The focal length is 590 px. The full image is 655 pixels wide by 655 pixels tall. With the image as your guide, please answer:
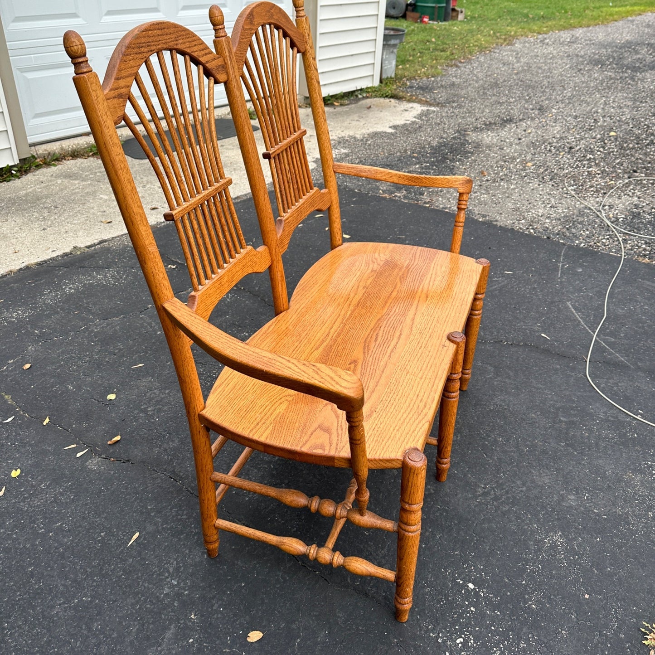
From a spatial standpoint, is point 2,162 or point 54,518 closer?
point 54,518

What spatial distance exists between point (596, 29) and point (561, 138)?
667 cm

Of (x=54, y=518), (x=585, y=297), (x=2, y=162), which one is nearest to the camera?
(x=54, y=518)

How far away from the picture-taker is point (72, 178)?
4246 mm

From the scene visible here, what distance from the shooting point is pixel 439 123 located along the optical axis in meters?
5.65

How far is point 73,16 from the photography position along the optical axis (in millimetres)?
4391

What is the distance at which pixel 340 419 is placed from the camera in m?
1.34

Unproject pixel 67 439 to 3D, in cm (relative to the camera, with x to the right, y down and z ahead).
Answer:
(-91, 39, 204)

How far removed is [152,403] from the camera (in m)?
2.22

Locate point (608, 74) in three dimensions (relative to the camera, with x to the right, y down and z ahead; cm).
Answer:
(346, -313, 723)

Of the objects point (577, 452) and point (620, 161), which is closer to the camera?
point (577, 452)

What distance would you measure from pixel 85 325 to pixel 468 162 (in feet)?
10.8

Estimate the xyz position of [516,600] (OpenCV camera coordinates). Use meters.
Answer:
(0.50, 0.72, 1.54)

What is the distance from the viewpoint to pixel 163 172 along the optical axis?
5.45 feet

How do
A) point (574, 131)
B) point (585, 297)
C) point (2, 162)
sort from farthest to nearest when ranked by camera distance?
point (574, 131)
point (2, 162)
point (585, 297)

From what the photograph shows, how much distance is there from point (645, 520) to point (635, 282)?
63.4 inches

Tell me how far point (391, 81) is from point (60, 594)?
6743 mm

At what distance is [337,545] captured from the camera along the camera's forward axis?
66.5 inches

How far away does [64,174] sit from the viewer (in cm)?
432

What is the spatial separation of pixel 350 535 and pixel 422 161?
361 centimetres

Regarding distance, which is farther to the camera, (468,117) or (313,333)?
(468,117)

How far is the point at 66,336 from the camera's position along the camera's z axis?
8.41 feet

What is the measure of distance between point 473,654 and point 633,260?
254 cm
